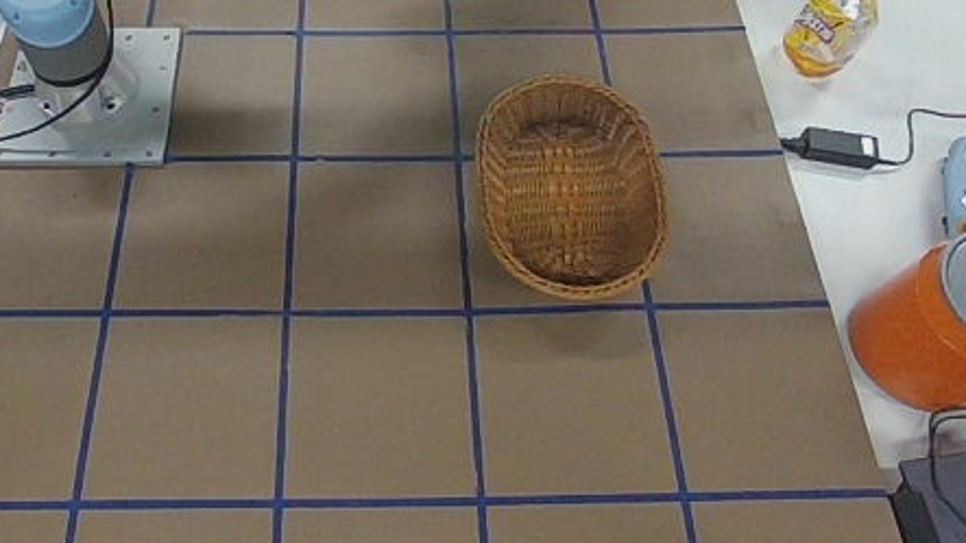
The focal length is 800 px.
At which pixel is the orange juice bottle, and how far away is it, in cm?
(831, 25), 126.2 cm
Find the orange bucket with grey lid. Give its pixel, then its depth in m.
(964, 321), 0.918 m
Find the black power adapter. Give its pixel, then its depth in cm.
(836, 147), 125.5 cm
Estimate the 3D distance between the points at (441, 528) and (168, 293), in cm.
45.9
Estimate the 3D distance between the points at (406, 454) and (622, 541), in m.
0.26
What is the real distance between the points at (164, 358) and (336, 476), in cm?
26.7
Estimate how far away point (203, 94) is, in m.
1.24
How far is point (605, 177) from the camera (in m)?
1.14
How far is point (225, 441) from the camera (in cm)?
98.0
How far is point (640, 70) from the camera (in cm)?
125.7
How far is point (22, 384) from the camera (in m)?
1.01
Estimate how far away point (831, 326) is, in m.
1.06
